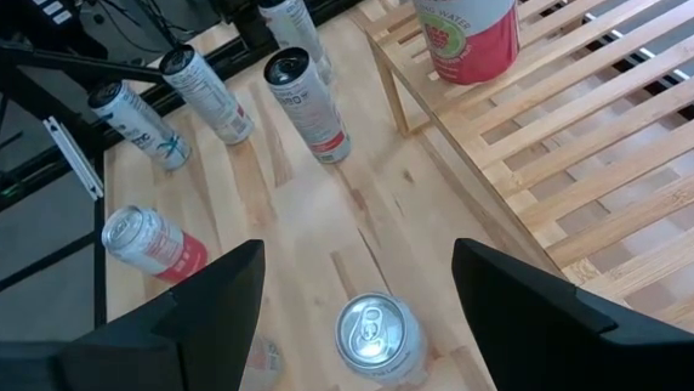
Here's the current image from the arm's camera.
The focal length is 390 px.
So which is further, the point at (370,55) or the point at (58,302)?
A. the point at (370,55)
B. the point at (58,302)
B.

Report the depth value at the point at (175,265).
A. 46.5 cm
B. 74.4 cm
A.

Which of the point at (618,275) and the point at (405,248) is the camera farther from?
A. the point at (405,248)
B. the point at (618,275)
A.

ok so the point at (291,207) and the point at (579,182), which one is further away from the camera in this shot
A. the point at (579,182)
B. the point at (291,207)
B.

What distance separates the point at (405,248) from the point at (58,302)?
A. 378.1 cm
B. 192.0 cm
B.

